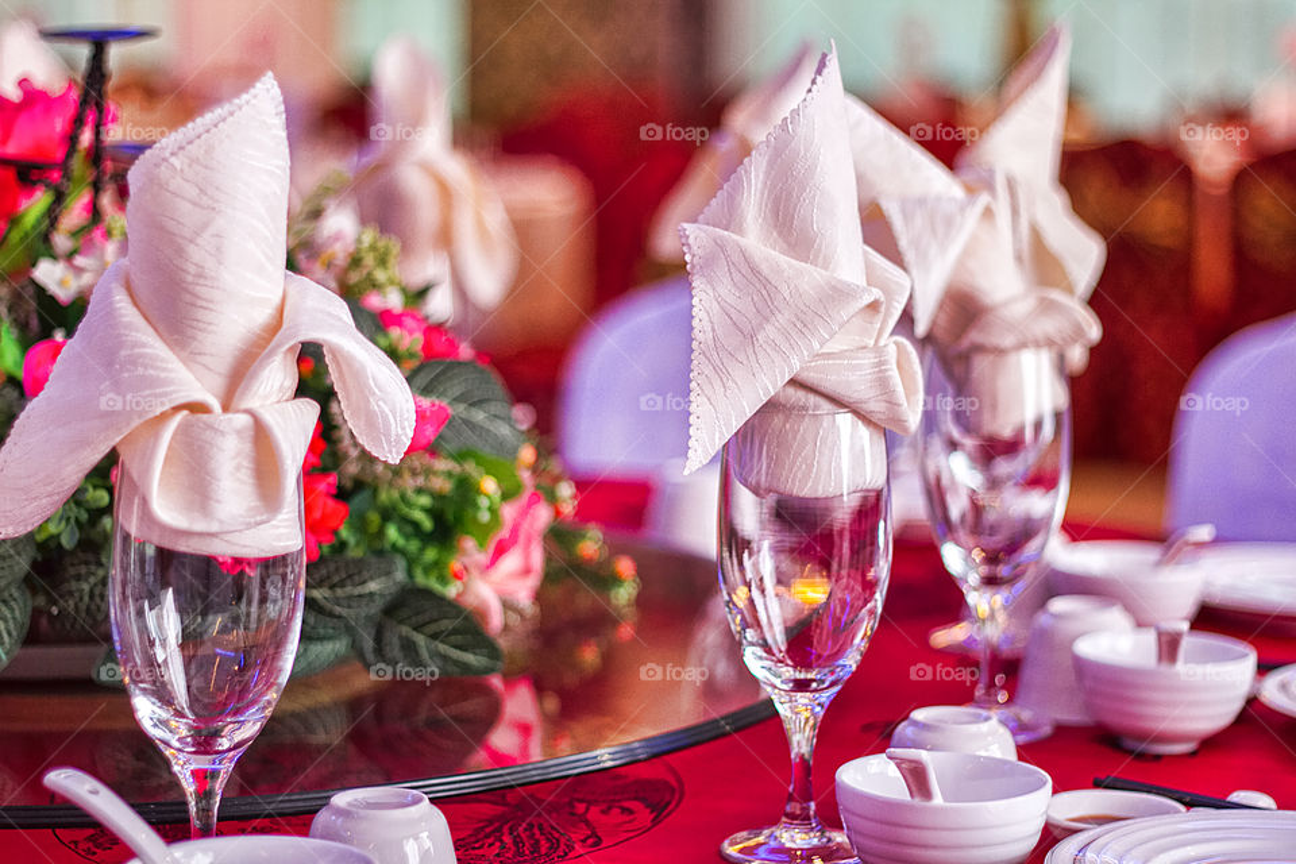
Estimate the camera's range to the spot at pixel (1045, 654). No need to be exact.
5 ft
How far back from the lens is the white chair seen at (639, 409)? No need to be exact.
9 ft
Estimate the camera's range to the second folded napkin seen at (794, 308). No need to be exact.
4 ft
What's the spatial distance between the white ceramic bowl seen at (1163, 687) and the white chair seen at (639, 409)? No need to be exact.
5 ft
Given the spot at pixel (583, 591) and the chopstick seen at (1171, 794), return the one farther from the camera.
the spot at pixel (583, 591)
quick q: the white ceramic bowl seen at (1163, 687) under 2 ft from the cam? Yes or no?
no
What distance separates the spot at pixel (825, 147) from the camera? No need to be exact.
4 ft
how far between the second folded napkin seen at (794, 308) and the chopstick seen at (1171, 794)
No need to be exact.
1 ft
